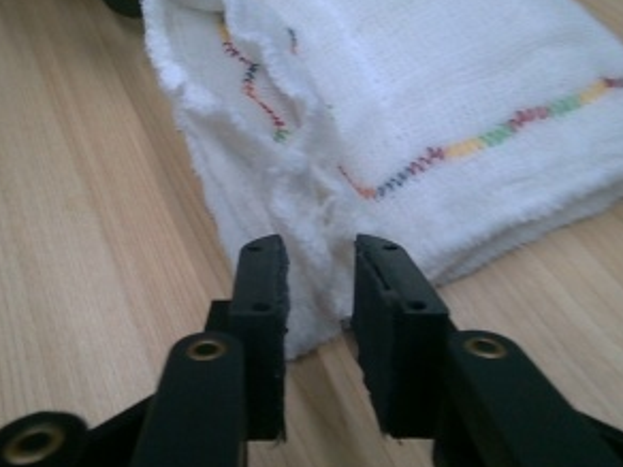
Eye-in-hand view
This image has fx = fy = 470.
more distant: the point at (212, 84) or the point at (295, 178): The point at (212, 84)
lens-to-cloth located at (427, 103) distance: 13.7 centimetres
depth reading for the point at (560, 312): 13.6 centimetres
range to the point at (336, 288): 11.0 centimetres
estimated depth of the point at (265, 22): 15.6 centimetres
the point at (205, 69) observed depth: 14.6 centimetres
